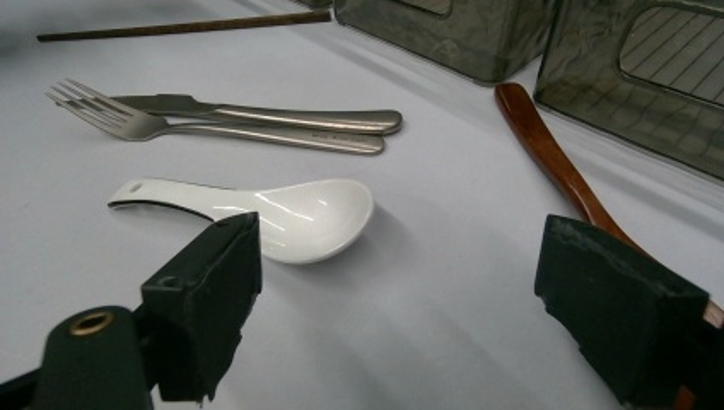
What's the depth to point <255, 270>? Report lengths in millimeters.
85 millimeters
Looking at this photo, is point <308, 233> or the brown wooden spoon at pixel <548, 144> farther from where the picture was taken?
the brown wooden spoon at pixel <548, 144>
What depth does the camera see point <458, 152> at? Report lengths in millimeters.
181 millimeters
